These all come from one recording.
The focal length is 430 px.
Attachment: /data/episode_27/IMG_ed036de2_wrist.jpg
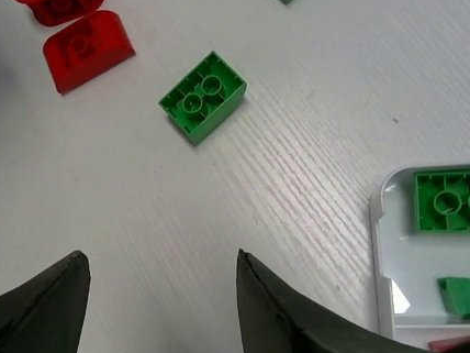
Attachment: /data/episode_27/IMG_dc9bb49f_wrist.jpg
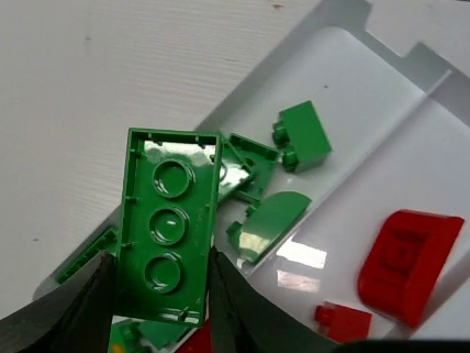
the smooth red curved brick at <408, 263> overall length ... 59 millimeters
